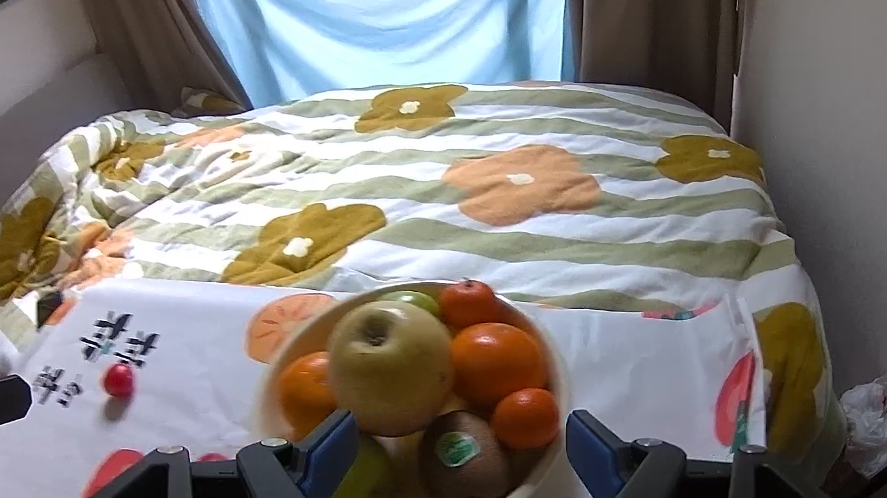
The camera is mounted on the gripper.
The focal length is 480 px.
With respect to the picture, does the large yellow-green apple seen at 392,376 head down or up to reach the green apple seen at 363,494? down
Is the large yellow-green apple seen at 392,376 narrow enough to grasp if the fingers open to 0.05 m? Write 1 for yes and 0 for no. 0
